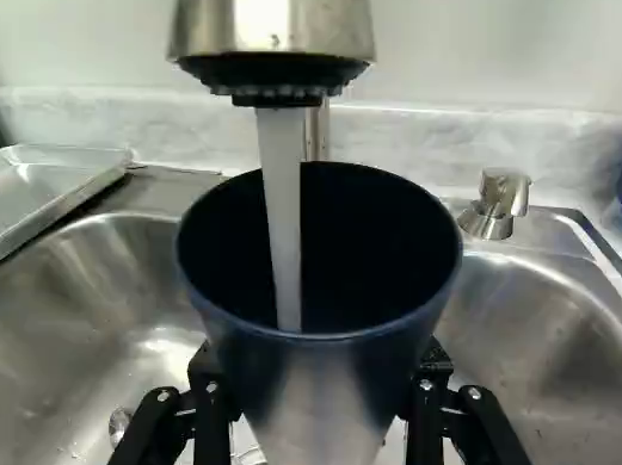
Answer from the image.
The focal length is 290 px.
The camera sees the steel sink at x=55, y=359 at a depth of 12.2 inches.
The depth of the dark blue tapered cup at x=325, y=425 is 3.2 inches.
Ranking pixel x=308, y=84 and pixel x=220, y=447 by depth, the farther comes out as pixel x=220, y=447.
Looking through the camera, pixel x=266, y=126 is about 3.2 inches away.
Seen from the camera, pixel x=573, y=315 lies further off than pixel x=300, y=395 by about 6.4 inches.
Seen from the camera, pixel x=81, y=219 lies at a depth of 12.9 inches.
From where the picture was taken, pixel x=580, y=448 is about 8.0 inches away.
